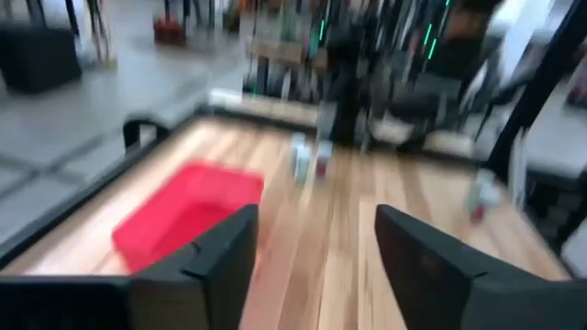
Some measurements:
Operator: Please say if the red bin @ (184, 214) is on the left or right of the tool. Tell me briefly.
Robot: Pretty sure it's left.
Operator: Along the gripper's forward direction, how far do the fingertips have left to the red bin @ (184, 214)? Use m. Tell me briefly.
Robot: Estimated 0.317 meters.
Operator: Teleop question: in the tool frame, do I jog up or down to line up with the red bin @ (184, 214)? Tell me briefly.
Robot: Move down.
